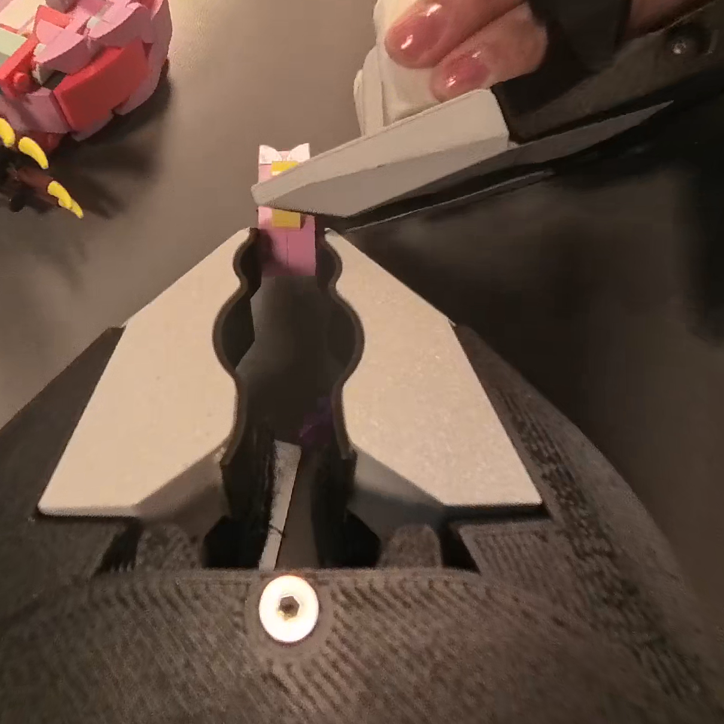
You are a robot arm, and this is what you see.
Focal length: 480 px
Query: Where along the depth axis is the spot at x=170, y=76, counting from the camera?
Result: 158 mm
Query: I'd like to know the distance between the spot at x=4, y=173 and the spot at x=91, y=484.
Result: 118 mm
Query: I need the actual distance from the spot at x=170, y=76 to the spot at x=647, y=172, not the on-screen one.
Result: 230 mm
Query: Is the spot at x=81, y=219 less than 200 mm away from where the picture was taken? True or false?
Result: true
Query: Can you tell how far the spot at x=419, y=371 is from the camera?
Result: 89 mm
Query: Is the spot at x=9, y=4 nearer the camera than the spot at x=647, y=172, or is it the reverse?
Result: the spot at x=9, y=4
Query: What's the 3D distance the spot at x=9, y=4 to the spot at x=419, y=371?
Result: 166 mm
